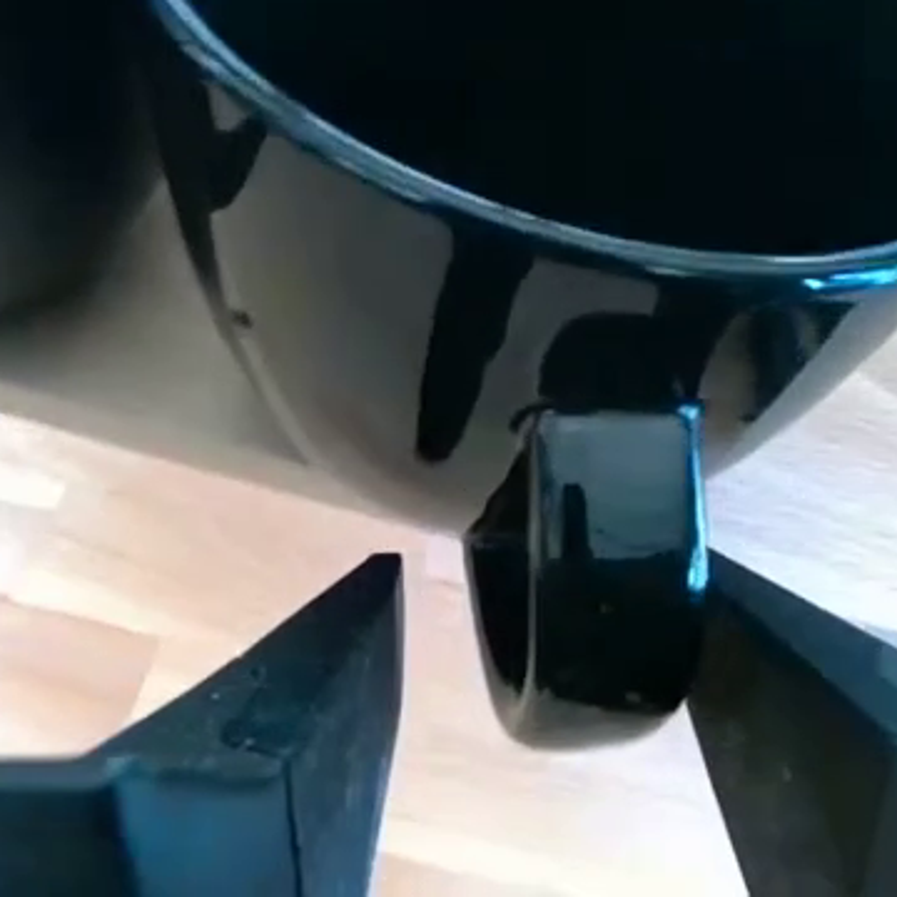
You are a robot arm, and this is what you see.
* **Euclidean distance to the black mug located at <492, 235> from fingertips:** 56 millimetres
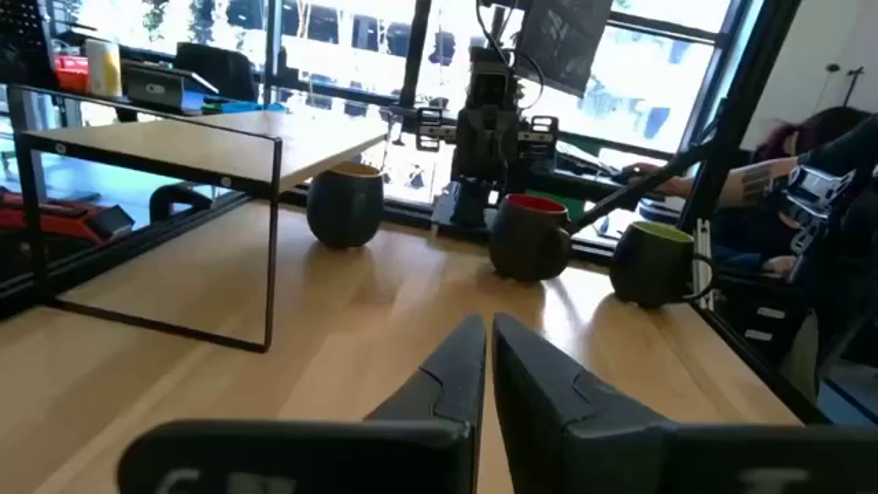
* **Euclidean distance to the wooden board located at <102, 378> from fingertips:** 337 millimetres
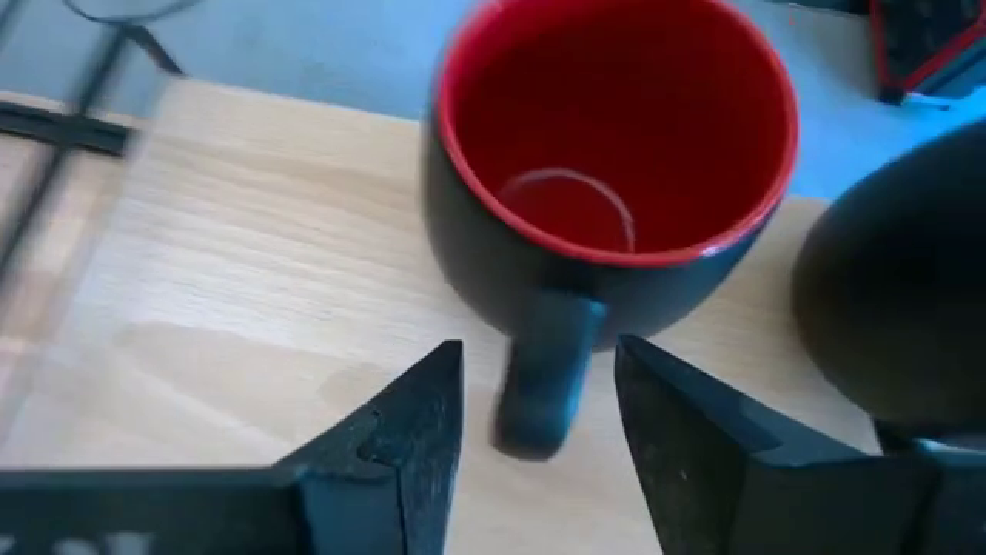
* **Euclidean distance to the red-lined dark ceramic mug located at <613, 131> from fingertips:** 96 millimetres
